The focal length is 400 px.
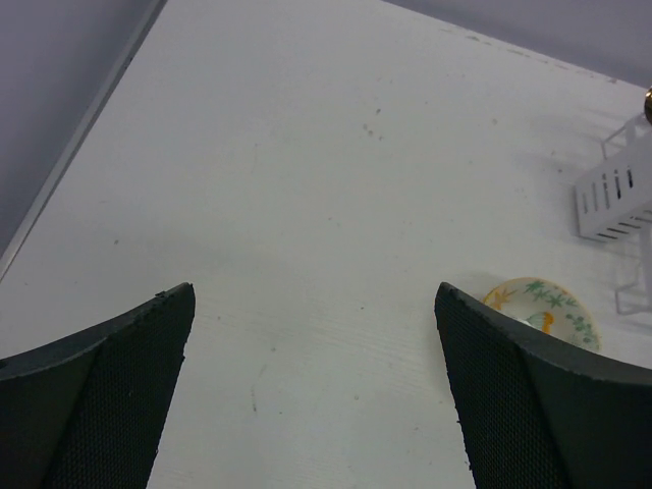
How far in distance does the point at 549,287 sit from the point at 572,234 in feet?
0.494

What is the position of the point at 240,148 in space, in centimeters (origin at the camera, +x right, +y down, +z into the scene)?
(-10.6, -11.5, 46.0)

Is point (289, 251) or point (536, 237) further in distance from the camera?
point (536, 237)

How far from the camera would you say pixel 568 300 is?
381mm

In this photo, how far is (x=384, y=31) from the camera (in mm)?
565

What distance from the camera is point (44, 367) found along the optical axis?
79mm

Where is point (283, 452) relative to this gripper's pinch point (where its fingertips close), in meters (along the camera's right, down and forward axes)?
(-0.036, 0.160, 0.207)

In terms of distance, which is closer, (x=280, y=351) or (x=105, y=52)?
(x=280, y=351)

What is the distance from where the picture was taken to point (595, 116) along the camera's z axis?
0.573 m

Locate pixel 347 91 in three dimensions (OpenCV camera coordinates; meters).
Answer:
(0.020, -0.203, 0.515)

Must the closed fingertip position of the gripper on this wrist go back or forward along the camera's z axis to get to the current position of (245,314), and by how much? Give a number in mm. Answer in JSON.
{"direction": "forward", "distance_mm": 245}

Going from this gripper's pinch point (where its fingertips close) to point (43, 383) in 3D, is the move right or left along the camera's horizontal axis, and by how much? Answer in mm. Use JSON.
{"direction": "left", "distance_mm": 46}

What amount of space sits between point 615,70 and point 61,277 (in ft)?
2.642

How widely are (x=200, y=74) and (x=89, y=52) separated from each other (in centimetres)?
13.1

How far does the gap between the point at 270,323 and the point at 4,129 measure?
0.321 meters

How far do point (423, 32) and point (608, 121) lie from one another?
30.1 cm

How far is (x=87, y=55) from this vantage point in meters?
0.468

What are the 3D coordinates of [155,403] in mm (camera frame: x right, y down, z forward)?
(-54, 47, 119)

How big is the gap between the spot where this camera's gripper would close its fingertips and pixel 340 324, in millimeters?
262

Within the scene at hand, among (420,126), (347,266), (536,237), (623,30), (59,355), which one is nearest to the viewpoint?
(59,355)

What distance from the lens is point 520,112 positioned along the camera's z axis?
0.551m

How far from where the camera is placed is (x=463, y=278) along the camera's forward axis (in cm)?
44.6

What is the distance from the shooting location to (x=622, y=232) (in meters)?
0.460

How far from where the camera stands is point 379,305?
418mm

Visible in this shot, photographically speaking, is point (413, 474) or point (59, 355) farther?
point (413, 474)

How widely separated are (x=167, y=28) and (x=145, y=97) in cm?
11.4

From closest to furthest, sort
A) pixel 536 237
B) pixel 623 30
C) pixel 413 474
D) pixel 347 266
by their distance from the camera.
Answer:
pixel 413 474 < pixel 347 266 < pixel 536 237 < pixel 623 30
